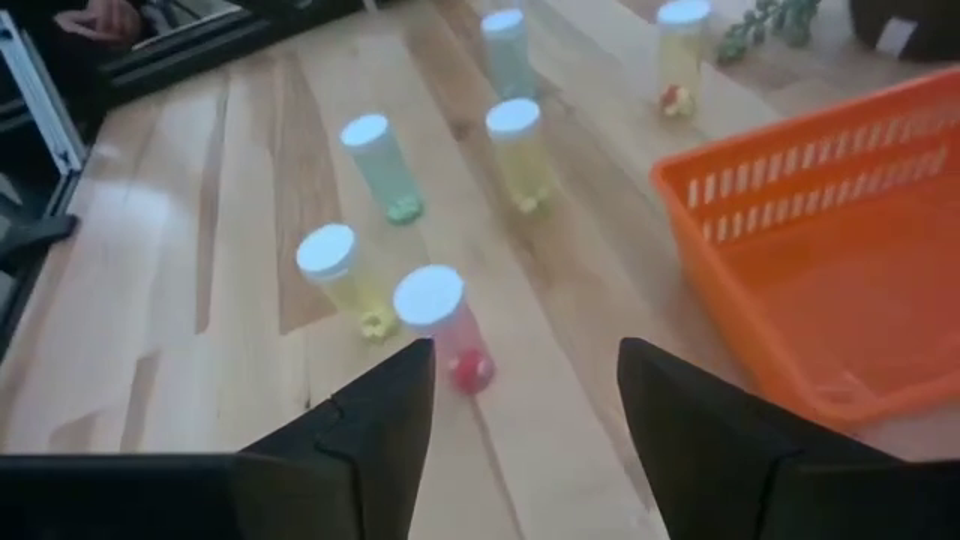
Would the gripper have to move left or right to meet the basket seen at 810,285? Right
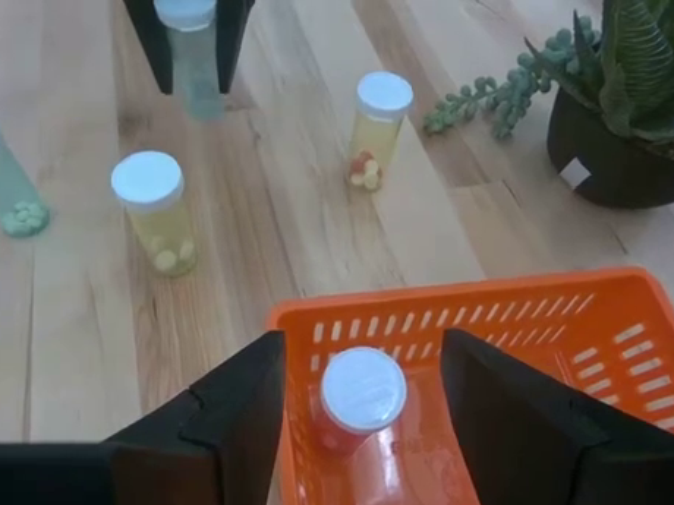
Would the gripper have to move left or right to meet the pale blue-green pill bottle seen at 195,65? Left
